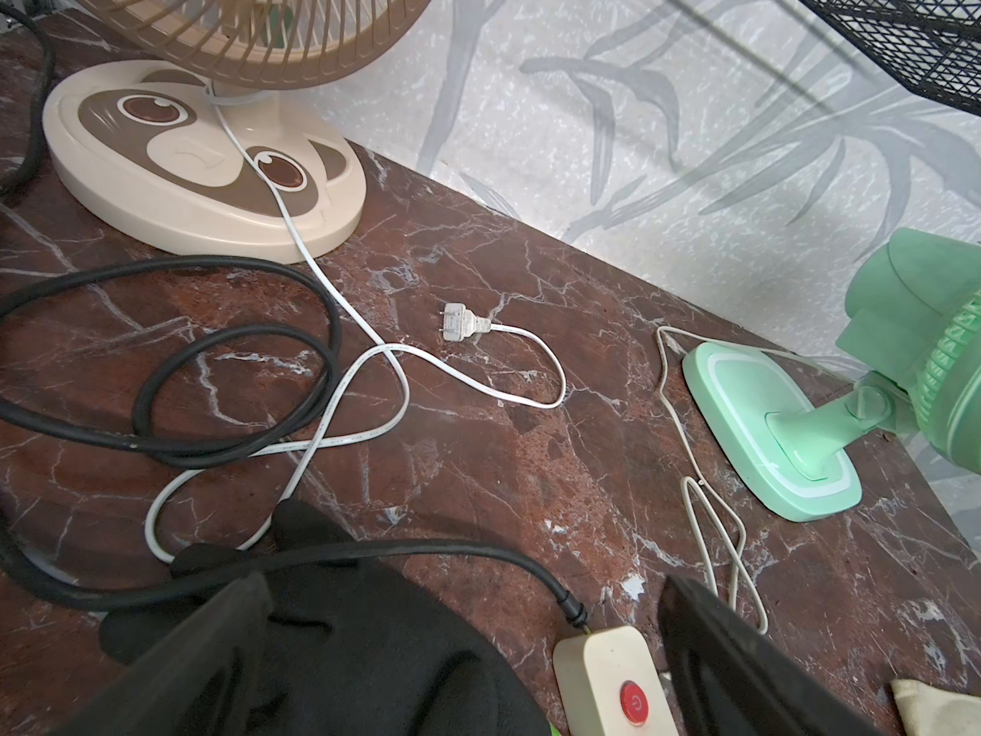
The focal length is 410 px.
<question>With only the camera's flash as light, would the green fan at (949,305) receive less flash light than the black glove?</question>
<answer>Yes.</answer>
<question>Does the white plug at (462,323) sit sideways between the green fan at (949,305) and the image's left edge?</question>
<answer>Yes.</answer>
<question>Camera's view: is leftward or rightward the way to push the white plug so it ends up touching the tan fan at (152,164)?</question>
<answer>Leftward.</answer>
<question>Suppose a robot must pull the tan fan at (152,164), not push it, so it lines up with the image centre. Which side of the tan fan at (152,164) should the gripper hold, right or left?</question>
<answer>Right.</answer>
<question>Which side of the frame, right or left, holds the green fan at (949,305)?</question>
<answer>Right.</answer>
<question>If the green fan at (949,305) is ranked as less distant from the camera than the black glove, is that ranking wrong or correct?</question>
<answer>Wrong.</answer>
